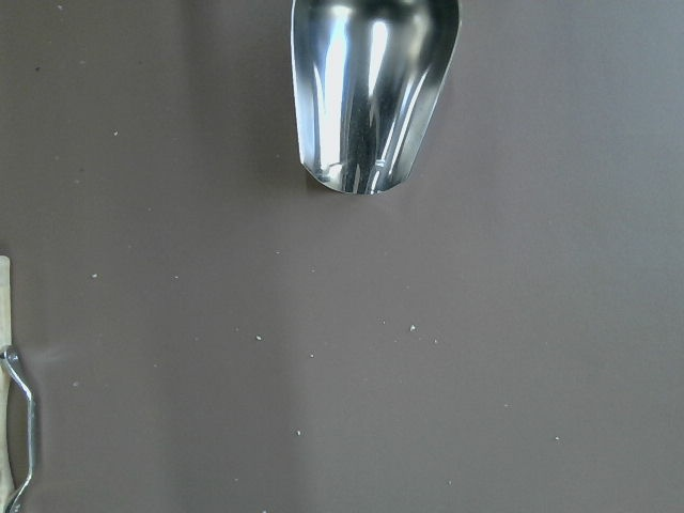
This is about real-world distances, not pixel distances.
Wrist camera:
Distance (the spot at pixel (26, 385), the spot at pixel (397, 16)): 33.5 cm
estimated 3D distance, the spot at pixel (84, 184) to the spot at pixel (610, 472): 39.6 cm
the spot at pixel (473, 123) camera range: 31.9 cm
